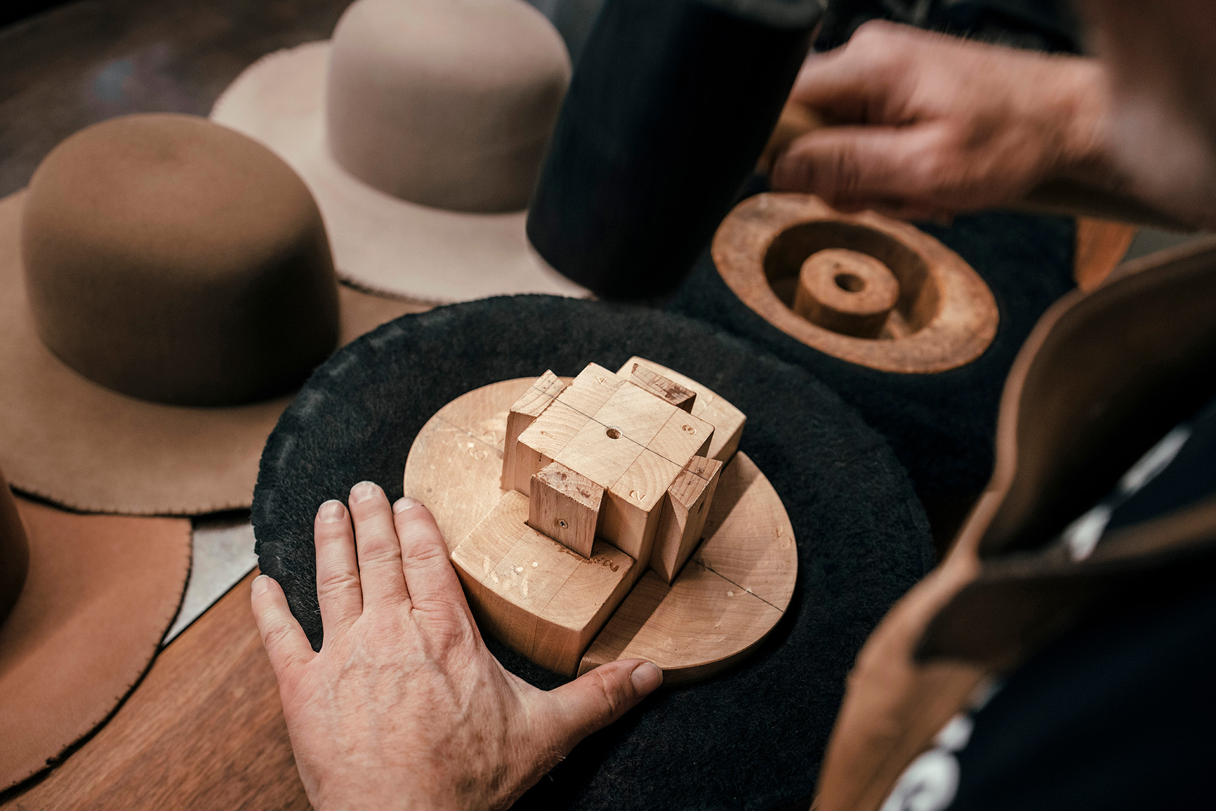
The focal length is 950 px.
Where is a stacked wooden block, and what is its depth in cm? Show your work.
Pixel: (594, 501)
Edges: (499, 635), (681, 377)
Apparent span = √((681 - 499)² + (635 - 377)²) = 316 px
Physical span ≈ 13.4 cm
Depth = focal length · physical span / apparent span = 950 · 13.4 / 316 = 40.3 cm
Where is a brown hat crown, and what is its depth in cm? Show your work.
Pixel: (178, 263)
Edges: (32, 180), (331, 350)
Apparent span = √((331 - 32)² + (350 - 180)²) = 344 px
Physical span ≈ 21.8 cm
Depth = focal length · physical span / apparent span = 950 · 21.8 / 344 = 60.2 cm
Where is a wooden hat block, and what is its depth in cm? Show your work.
Pixel: (609, 518)
Edges: (420, 438), (788, 599)
Apparent span = √((788 - 420)² + (599 - 438)²) = 402 px
Physical span ≈ 17.5 cm
Depth = focal length · physical span / apparent span = 950 · 17.5 / 402 = 41.4 cm
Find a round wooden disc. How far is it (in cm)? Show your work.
Pixel: (652, 608)
Edges: (415, 440), (780, 615)
Apparent span = √((780 - 415)² + (615 - 440)²) = 405 px
Physical span ≈ 18.6 cm
Depth = focal length · physical span / apparent span = 950 · 18.6 / 405 = 43.6 cm
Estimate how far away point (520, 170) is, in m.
0.816
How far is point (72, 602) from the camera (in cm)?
54.3
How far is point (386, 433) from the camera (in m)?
0.475
